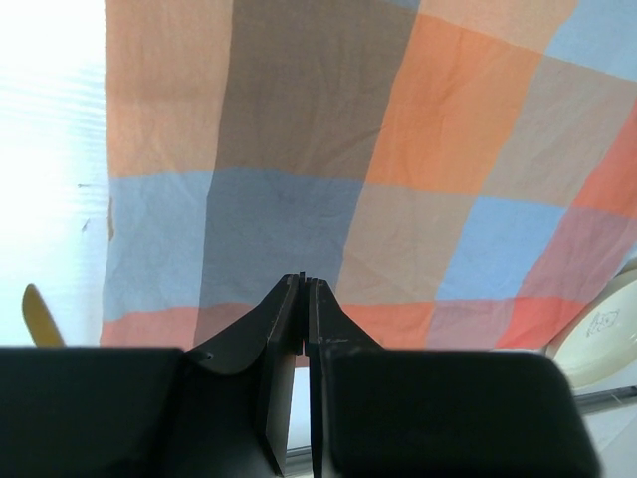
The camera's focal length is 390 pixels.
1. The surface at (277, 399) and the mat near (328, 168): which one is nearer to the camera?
surface at (277, 399)
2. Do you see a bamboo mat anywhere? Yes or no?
no
